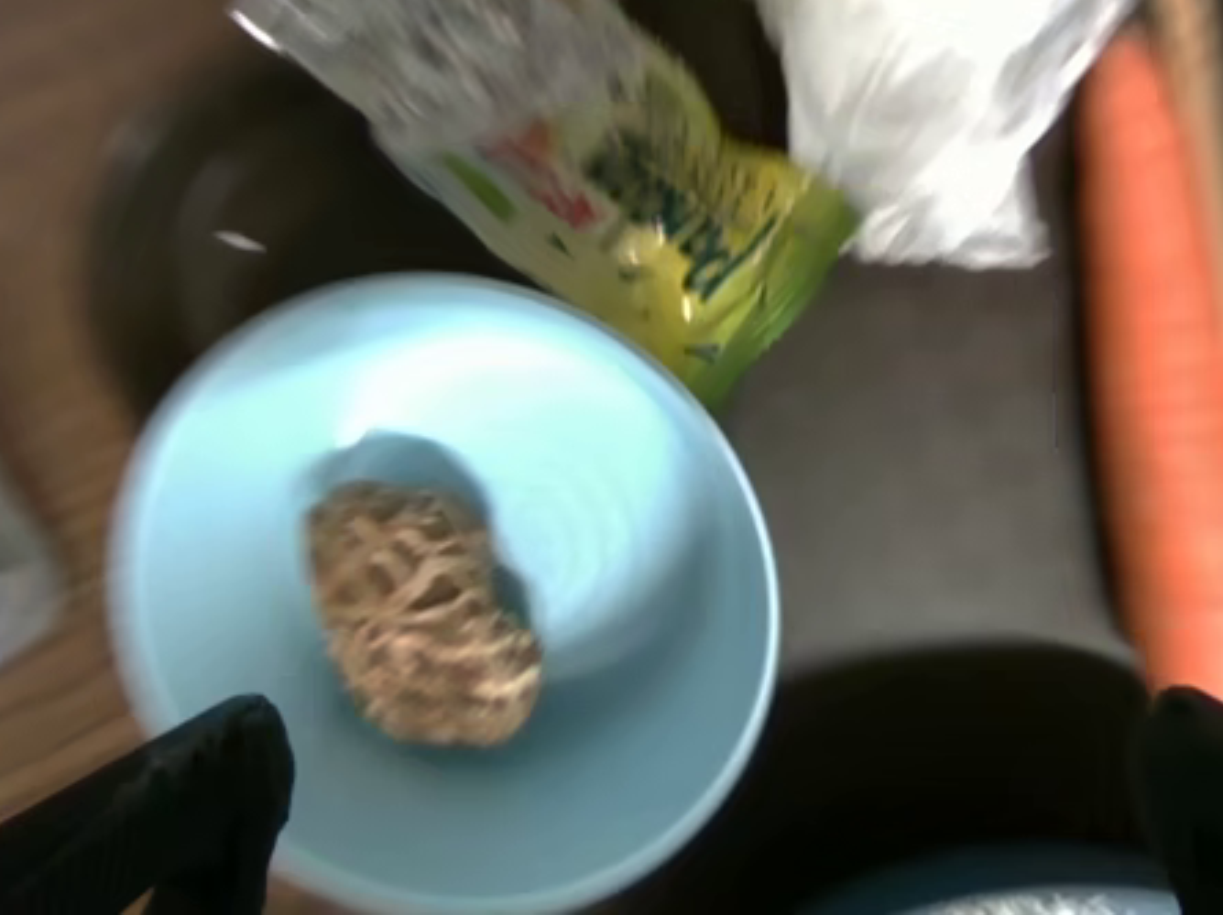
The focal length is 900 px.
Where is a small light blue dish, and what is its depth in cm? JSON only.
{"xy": [427, 380], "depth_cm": 19.0}
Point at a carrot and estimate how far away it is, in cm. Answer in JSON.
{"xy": [1185, 493], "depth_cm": 17.3}
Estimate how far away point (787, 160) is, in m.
0.179
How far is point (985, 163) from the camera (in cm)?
17.5
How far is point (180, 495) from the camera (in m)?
0.163
